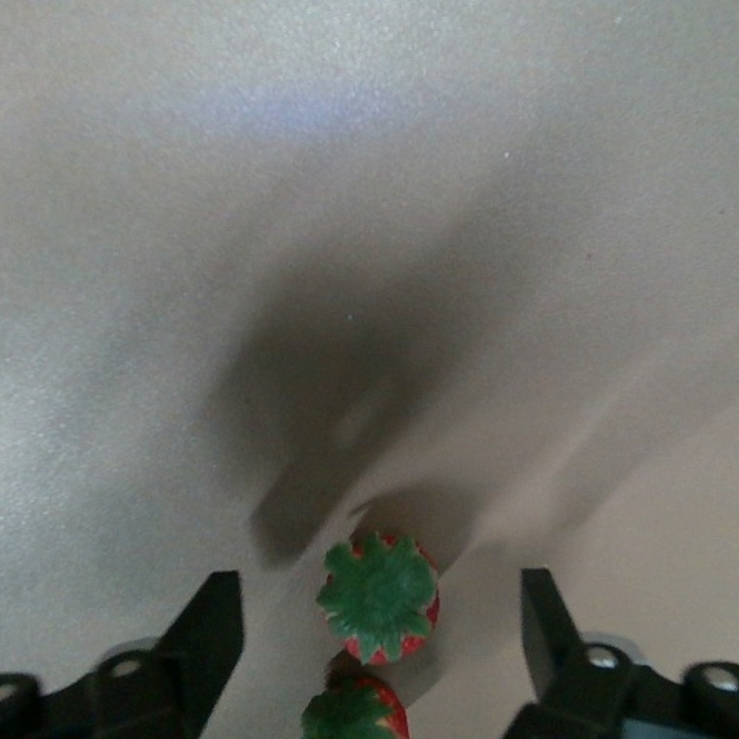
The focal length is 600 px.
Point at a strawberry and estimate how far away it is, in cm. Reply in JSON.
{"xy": [377, 599], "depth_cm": 14.5}
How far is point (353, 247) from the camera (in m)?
0.133
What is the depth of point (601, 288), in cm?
14.5
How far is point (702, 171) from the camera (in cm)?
13.8
